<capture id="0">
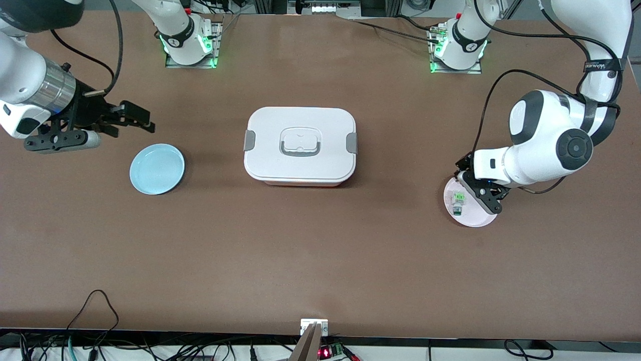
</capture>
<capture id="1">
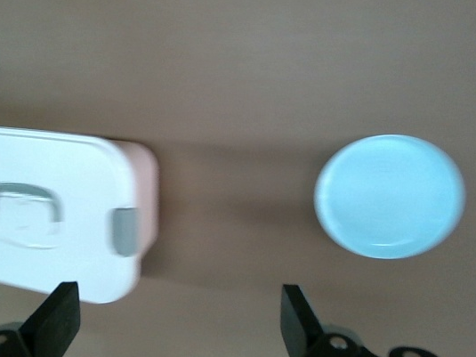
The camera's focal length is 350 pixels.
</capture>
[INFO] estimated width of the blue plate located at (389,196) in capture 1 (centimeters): 20.5
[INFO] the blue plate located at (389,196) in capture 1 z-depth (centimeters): 49.8
